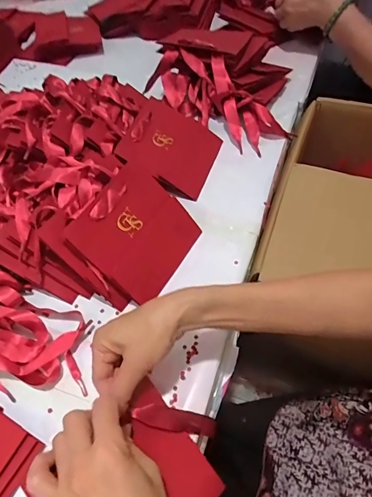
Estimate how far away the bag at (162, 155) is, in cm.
59.3
